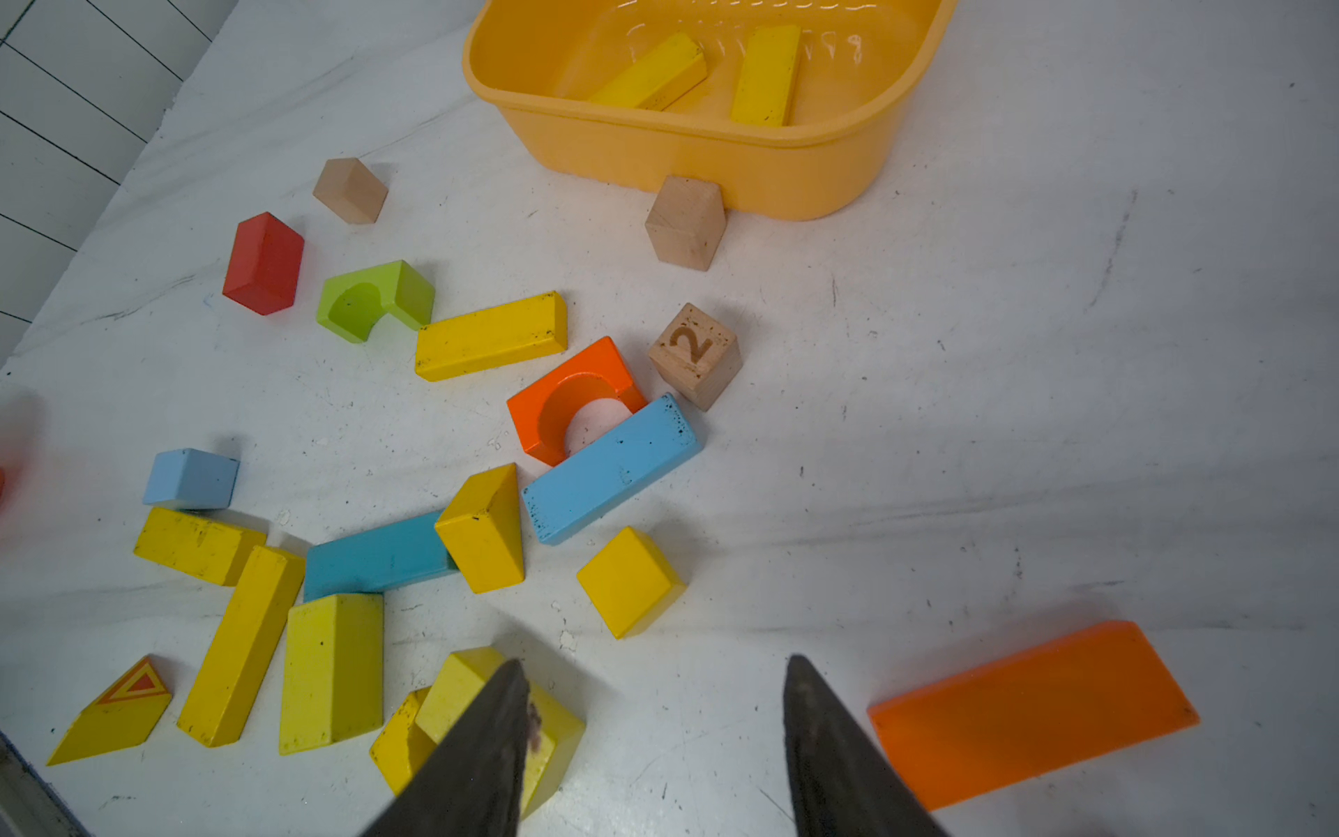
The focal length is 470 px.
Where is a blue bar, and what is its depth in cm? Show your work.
Position in the image: (653, 443)
Edge pixels: (531, 521), (686, 420)
Size in the image = sqrt((686 - 531)^2 + (521 - 420)^2) = 185 px
Real size: about 8.6 cm
Distance from the camera = focal length * real size / size in the image = 470 * 8.6 / 185 = 21.8 cm
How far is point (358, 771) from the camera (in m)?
0.226
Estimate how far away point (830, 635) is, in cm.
18.8
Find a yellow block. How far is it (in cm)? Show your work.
Position in the image: (234, 667)
Edge pixels: (215, 635), (270, 659)
Size in the image = sqrt((270 - 215)^2 + (659 - 635)^2) = 60 px
Real size: about 3.3 cm
Distance from the camera = focal length * real size / size in the image = 470 * 3.3 / 60 = 25.9 cm
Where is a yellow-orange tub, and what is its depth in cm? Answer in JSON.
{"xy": [546, 50], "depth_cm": 31.0}
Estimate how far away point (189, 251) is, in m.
0.408
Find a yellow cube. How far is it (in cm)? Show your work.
Position in the image: (630, 579)
Edge pixels: (595, 606), (664, 558)
Size in the image = sqrt((664 - 595)^2 + (606 - 558)^2) = 84 px
Real size: about 3.3 cm
Distance from the camera = focal length * real size / size in the image = 470 * 3.3 / 84 = 18.5 cm
